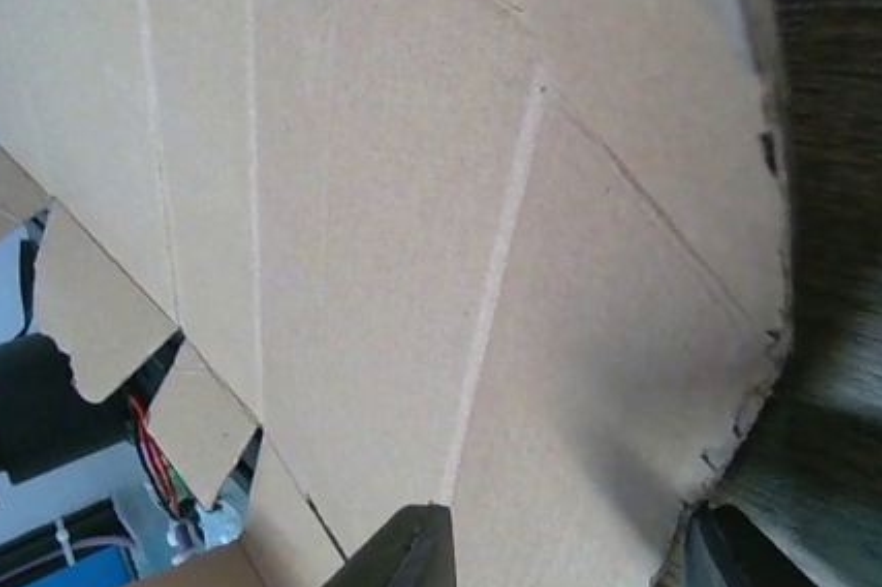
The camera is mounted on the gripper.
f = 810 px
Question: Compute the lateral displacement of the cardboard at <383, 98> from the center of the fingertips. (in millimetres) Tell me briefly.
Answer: Measured left/right from the fingertips, the cardboard at <383, 98> sits 32 millimetres left.

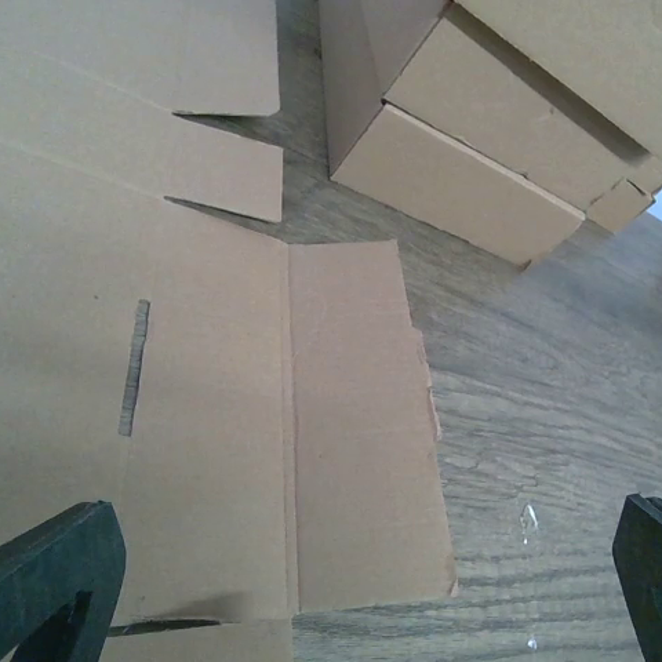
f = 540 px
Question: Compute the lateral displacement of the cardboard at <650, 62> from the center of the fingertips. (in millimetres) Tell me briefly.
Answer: Measured left/right from the fingertips, the cardboard at <650, 62> sits 148 millimetres right.

